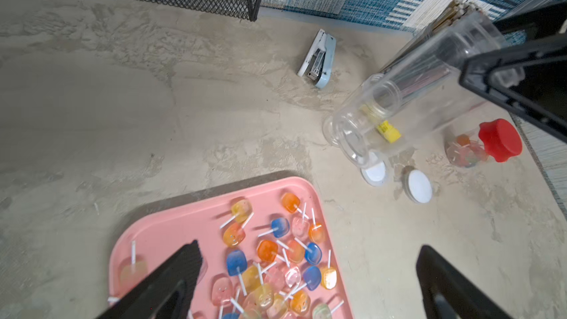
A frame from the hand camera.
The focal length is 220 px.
**Question:** How far across, left or right, is the pink tray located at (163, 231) from the jaws? No need to be exact.
**Answer:** left by 145 millimetres

**Question:** How far should the hand move laterally to line up with the red cap? No need to be exact.
**Answer:** right by 326 millimetres

**Question:** Along the direction of approach, how far does the pink tray lie ahead of the tips? No need to be exact.
**Answer:** 94 millimetres

**Question:** depth of the red cap
No need to be exact.
**Answer:** 384 millimetres

